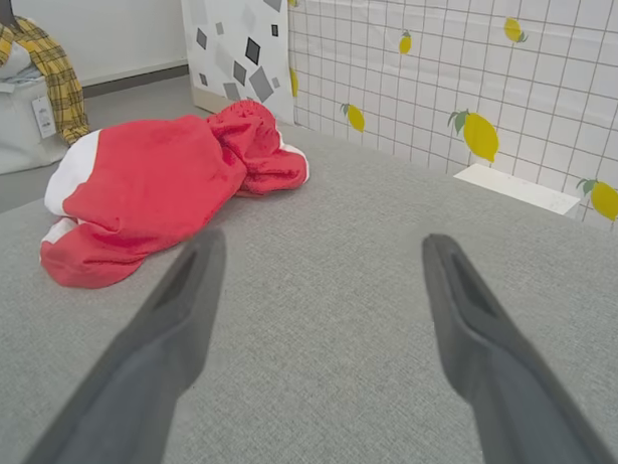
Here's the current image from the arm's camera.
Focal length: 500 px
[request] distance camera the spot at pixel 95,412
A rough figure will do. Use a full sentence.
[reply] From the viewpoint of this photo, the spot at pixel 95,412 is 0.07 m away.
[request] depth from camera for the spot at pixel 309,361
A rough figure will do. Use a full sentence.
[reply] The distance between the lens and the spot at pixel 309,361 is 0.30 m.
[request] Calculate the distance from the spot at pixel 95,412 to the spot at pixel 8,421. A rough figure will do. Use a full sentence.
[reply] Between the spot at pixel 95,412 and the spot at pixel 8,421, the distance is 0.27 m.
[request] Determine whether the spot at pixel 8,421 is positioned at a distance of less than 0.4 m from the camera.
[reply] Yes.
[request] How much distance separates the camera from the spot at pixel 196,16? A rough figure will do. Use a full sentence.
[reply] The spot at pixel 196,16 is at a depth of 1.52 m.
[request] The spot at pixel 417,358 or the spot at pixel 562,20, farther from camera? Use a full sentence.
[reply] Of the spot at pixel 417,358 and the spot at pixel 562,20, the camera is farther from the spot at pixel 562,20.
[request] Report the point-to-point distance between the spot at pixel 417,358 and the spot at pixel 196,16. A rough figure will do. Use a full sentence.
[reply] The spot at pixel 417,358 and the spot at pixel 196,16 are 1.50 m apart.
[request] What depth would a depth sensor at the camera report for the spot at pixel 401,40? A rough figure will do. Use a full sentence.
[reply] The estimated depth of the spot at pixel 401,40 from the camera is 1.04 m.
